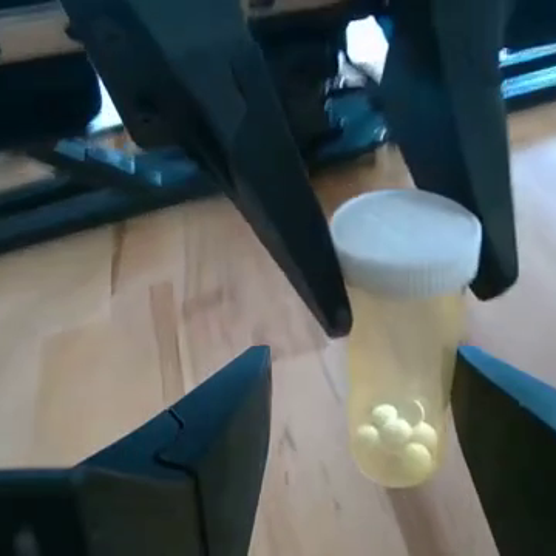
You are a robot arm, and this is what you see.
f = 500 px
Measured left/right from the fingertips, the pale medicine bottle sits 10mm to the right.
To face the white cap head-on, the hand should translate 1mm to the right and 30mm up.
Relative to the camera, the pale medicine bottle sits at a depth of 87mm.
